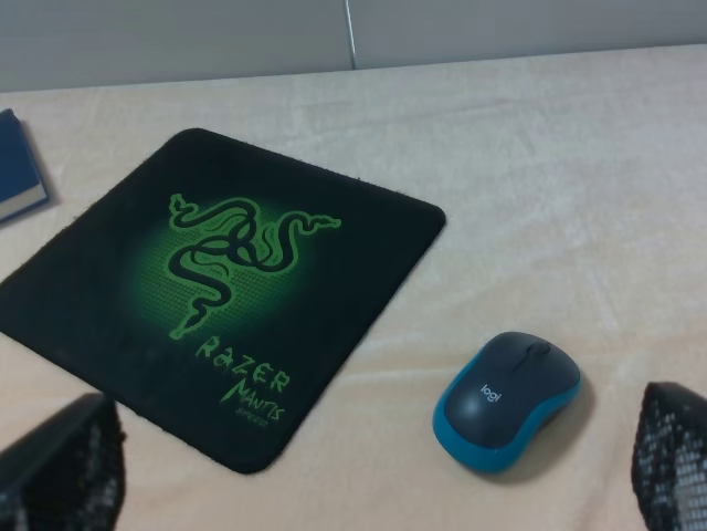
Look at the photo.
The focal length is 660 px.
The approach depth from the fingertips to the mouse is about 223 millimetres.
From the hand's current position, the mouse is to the right.
